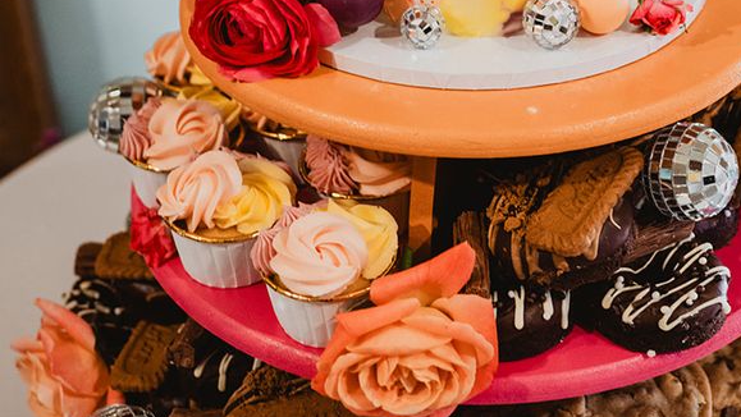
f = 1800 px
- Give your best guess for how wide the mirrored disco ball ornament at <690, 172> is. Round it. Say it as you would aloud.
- Four centimetres
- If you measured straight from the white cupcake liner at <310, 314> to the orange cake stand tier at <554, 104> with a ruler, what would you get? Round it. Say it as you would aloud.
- Thirteen centimetres
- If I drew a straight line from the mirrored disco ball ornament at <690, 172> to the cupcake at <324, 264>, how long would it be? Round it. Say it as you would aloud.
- Fifteen centimetres
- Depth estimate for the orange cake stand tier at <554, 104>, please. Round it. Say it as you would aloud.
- Seventy-one centimetres
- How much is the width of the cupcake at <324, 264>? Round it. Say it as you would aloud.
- Six centimetres
